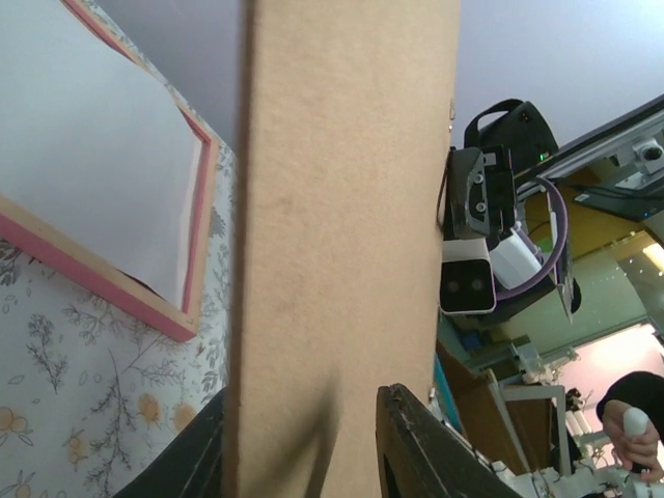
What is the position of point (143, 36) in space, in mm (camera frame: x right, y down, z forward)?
(-271, -304, 624)

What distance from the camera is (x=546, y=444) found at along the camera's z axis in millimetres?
1675

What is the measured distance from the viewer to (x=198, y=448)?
65 mm

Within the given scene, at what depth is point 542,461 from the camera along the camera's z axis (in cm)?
166.2

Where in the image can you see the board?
(331,208)

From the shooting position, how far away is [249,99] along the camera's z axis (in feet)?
0.207

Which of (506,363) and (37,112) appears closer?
(37,112)

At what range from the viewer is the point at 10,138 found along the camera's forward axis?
0.342m

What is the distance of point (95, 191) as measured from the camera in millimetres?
400

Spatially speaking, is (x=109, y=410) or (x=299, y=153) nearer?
(x=299, y=153)

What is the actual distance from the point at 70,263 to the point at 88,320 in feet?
0.148

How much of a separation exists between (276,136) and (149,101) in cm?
55.9

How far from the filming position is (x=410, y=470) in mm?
69

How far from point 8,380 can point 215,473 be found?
26.6cm

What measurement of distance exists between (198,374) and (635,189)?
817 mm

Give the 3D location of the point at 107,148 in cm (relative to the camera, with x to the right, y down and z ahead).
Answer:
(-22.9, -10.2, 44.2)

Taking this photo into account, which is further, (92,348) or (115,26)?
(115,26)

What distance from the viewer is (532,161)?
397mm
